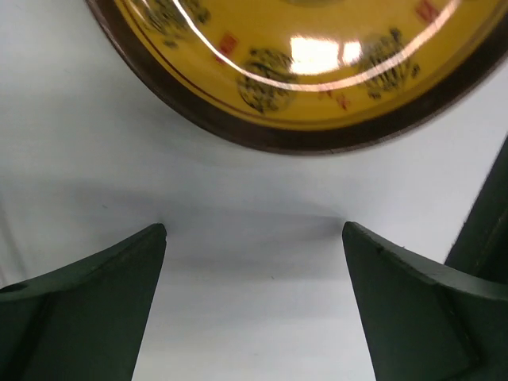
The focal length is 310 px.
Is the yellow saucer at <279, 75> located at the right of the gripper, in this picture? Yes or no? Yes
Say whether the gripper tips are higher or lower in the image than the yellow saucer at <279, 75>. Lower.
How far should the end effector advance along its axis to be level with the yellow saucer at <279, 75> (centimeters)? Roughly 2.3 centimeters.
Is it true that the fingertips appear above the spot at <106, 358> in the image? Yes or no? Yes.
